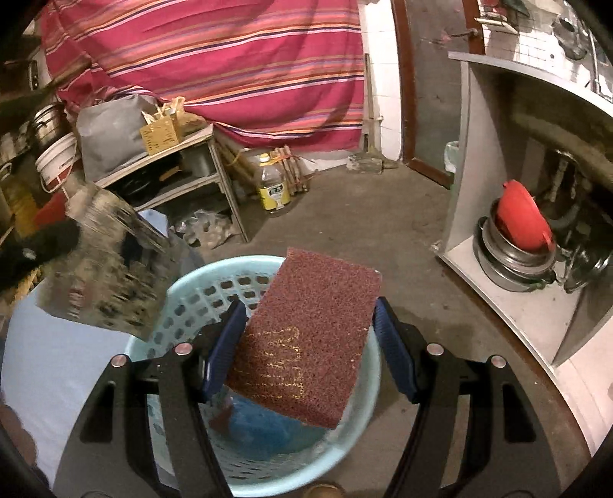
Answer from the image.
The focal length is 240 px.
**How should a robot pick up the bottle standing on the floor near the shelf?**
Grip it gently around the middle and keep it upright so it doesn't tip or spill.

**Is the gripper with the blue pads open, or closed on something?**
Closed on an object

**Could you estimate how far the yellow bottle at (273,188) is from the camera?**
About 1173mm.

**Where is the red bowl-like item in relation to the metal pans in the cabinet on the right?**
The red item is resting in the stacked metal pans.

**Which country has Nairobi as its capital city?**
Nairobi is the capital of Kenya.

